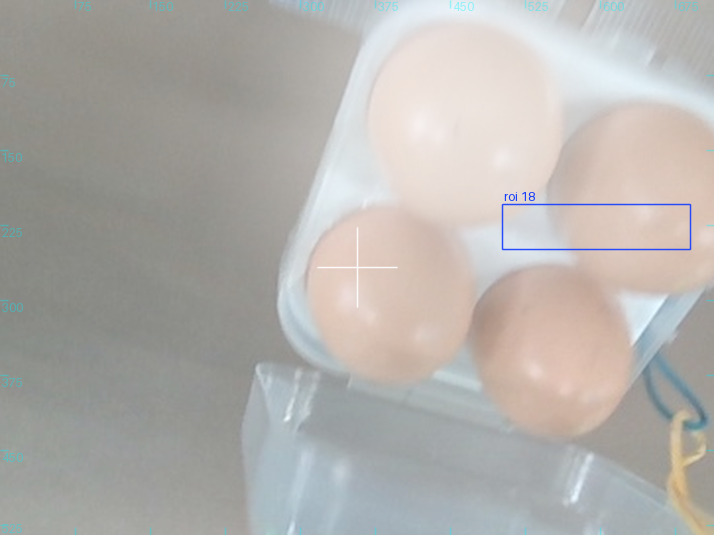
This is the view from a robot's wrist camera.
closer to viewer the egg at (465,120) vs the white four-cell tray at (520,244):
egg
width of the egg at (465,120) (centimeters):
4.1
